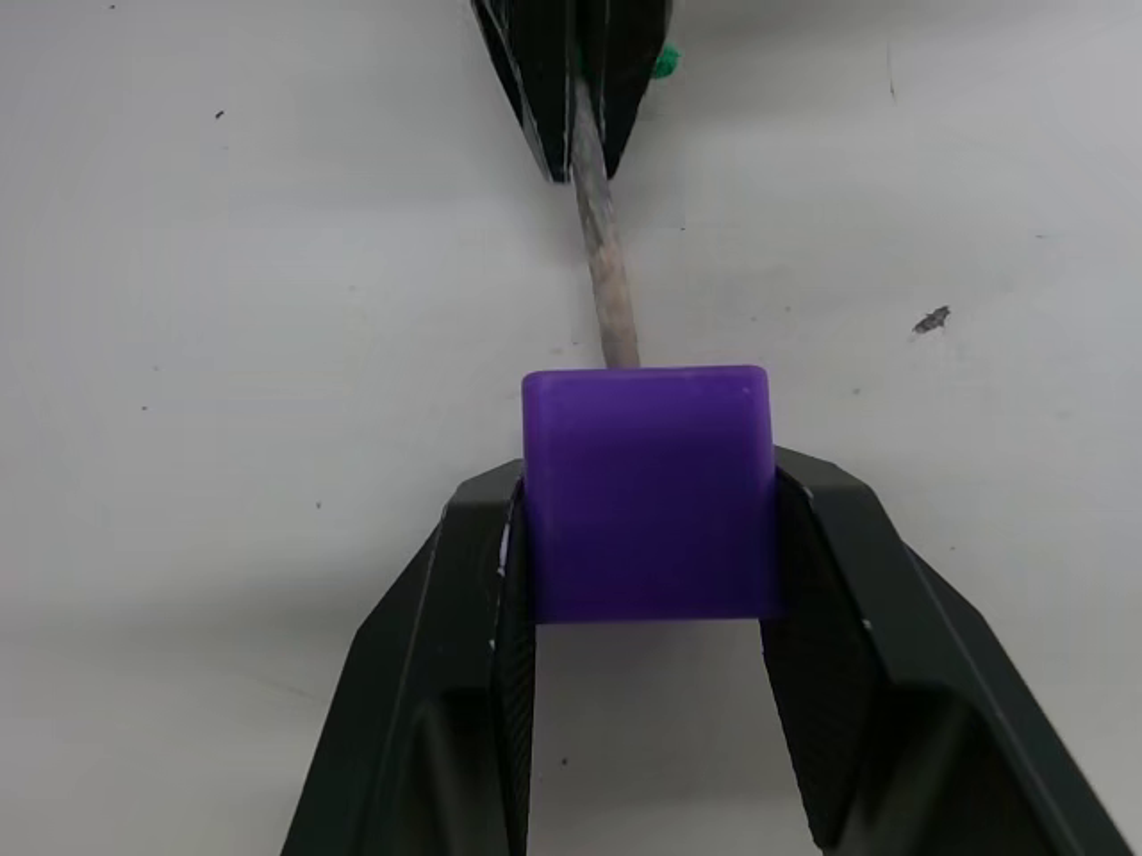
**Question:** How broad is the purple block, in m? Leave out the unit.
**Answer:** 0.03

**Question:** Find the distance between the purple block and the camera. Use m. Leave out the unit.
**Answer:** 0.08

